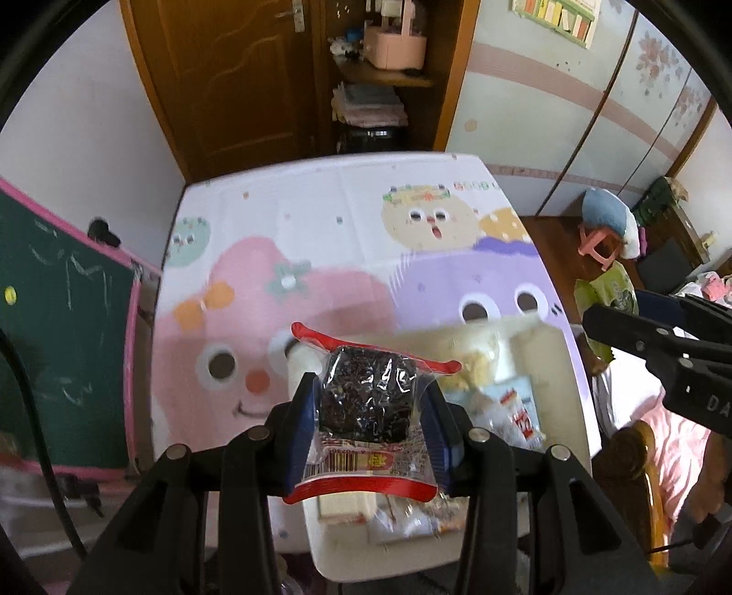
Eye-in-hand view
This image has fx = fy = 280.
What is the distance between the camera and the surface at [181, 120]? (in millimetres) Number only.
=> 987
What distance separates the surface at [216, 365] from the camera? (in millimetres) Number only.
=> 339
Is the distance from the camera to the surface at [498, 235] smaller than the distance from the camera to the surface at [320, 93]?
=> Yes.
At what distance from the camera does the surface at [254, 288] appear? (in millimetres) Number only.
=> 386
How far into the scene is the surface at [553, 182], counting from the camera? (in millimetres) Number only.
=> 1118
